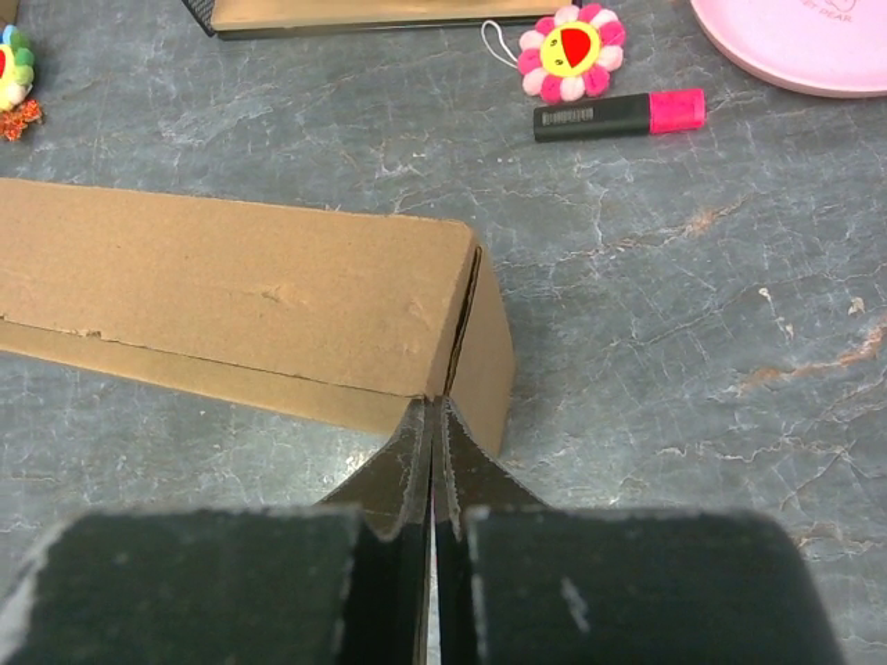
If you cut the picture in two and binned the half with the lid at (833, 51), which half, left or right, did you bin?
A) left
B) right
B
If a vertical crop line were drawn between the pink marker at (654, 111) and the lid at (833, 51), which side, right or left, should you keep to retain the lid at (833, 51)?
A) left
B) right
B
